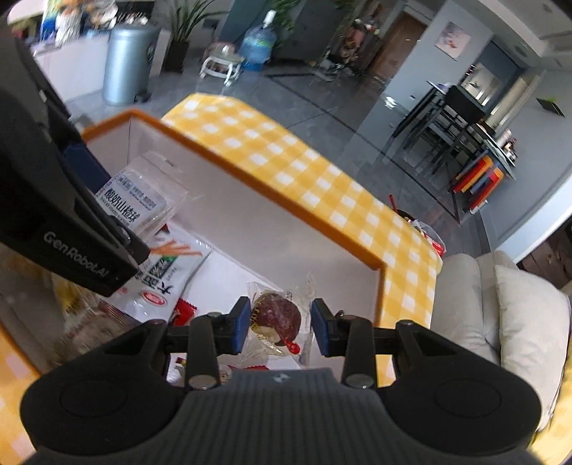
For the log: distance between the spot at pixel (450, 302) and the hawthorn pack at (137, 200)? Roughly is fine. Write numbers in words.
sixty-nine centimetres
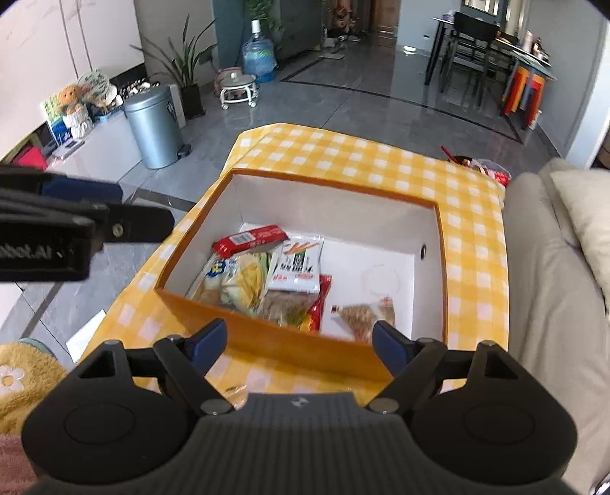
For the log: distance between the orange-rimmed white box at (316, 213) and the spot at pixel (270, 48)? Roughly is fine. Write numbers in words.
two hundred twenty-three centimetres
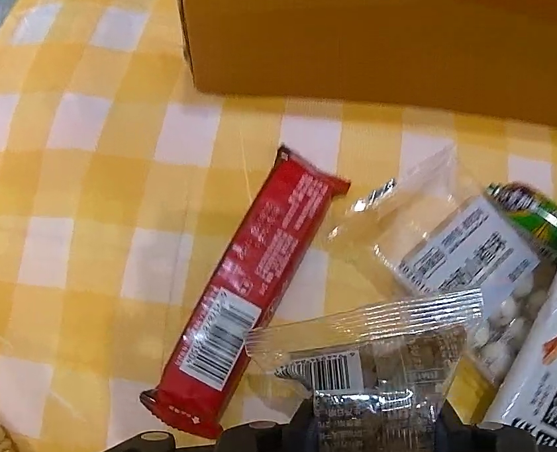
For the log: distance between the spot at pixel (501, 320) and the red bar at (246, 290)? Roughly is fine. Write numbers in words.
ten centimetres
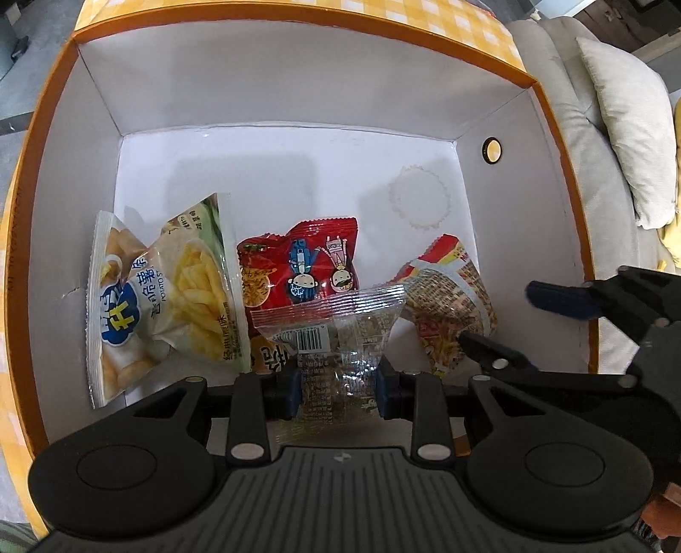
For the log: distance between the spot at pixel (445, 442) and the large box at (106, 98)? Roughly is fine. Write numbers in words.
twenty-four centimetres
